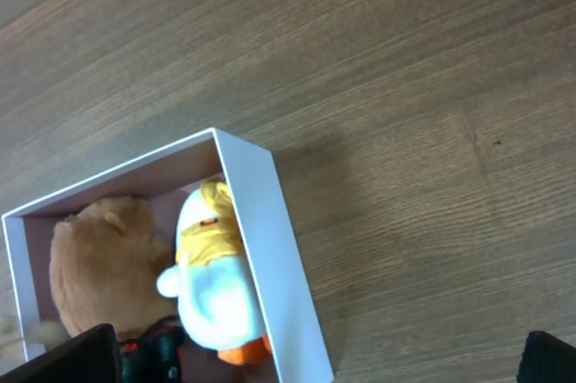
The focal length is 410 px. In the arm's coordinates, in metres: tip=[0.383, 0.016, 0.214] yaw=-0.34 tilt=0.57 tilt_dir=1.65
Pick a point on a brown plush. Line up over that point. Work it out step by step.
Brown plush: pixel (109, 253)
Spot straight below the gripper: (403, 266)
Error right in the image ~ -0.200 m
Error up in the image ~ 0.010 m
Image right, in the arm's axes = (cos(yaw), sin(yaw)) = (cos(-0.34), sin(-0.34)) = (0.943, -0.333)
Image up, in the arm's axes = (-sin(yaw), cos(yaw)) = (0.333, 0.943)
Move = error right * image right + error up * image up = -0.200 * (0.943, -0.333) + 0.010 * (0.333, 0.943) = (-0.185, 0.076) m
New position = tip + move = (0.383, 0.016) + (-0.185, 0.076) = (0.198, 0.092) m
Length of the move = sqrt((-0.185)**2 + 0.076**2) = 0.200 m
Lined up to begin with (within 0.02 m)? 0.200 >= 0.02, so no
